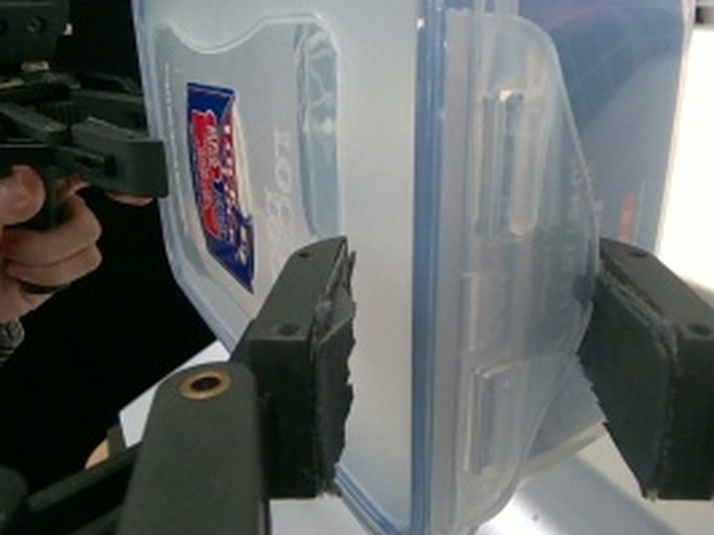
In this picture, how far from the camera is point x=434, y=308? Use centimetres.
I'd say 8.6 centimetres.

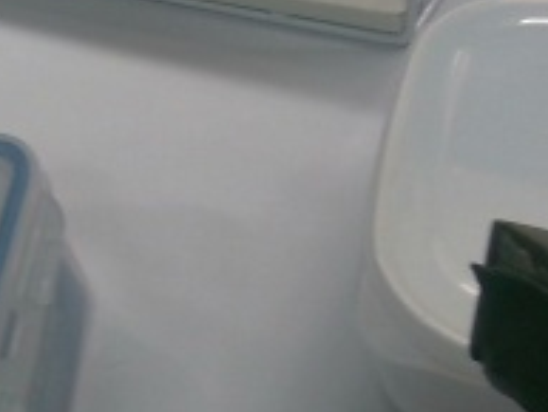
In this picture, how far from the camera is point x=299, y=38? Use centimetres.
I'd say 28.3 centimetres.

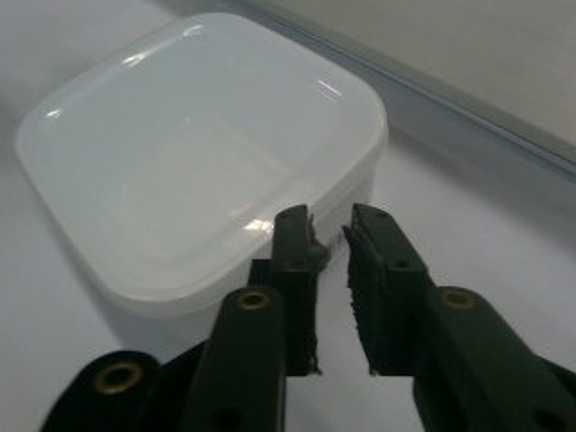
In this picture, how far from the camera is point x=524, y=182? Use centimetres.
I'd say 18.4 centimetres.

